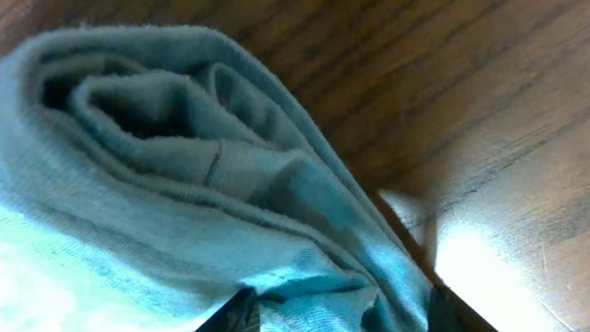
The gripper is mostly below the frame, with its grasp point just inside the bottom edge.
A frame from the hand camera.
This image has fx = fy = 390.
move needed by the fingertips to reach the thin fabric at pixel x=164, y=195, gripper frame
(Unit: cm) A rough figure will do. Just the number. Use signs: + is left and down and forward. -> (+3, -4, -1)
